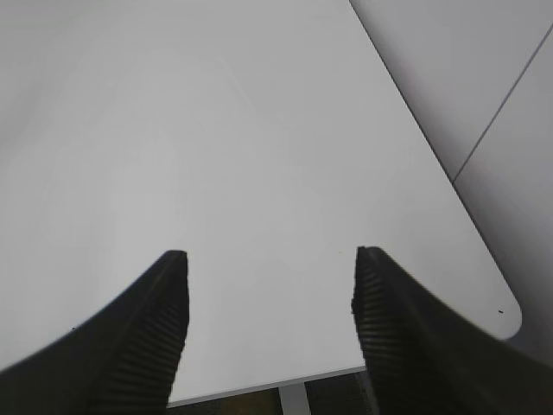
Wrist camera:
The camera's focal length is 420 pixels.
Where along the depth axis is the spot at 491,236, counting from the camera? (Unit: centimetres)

45.3 centimetres

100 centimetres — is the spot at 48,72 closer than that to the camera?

yes

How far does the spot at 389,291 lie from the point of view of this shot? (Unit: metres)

0.093 metres

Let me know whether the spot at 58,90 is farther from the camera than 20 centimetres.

yes

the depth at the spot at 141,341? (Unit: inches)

3.2 inches

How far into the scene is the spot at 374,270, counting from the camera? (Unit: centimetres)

10.2 centimetres

